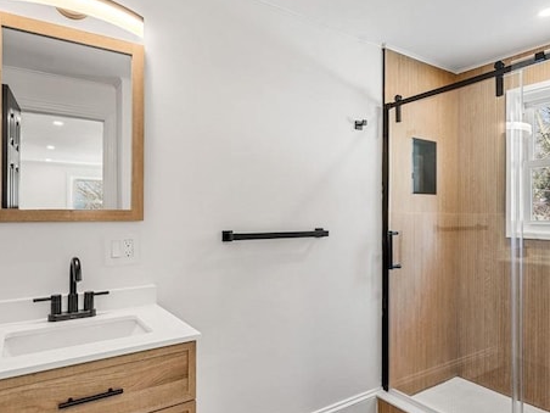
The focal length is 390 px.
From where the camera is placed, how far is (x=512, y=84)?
211 cm

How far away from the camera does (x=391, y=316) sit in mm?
2572

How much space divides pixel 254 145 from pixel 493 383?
1.93 metres

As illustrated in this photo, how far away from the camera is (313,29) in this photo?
2305mm

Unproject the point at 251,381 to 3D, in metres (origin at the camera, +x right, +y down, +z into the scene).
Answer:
(-0.12, 0.90, 2.00)

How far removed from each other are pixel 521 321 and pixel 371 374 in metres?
0.94

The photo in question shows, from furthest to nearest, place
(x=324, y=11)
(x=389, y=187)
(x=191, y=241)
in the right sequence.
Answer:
(x=389, y=187) → (x=324, y=11) → (x=191, y=241)

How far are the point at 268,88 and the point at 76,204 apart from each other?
1.11 metres

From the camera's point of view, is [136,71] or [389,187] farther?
[389,187]

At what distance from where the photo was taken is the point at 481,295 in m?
2.35

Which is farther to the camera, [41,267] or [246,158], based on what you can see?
[246,158]

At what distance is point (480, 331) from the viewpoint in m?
2.35

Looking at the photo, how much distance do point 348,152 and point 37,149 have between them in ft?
5.41

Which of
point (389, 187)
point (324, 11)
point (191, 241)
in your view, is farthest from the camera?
point (389, 187)

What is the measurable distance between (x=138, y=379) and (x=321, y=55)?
6.36 ft

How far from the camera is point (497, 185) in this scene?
2209 mm

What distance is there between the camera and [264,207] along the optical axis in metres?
2.09

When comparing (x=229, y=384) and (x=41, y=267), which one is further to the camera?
(x=229, y=384)

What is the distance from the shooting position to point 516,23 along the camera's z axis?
7.45ft

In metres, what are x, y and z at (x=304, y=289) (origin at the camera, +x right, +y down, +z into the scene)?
(0.17, 0.47, 2.23)

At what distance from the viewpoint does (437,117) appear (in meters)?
2.46

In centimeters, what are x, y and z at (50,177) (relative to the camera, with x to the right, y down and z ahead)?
(-87, -11, 153)

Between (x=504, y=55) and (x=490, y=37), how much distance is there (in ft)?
1.12
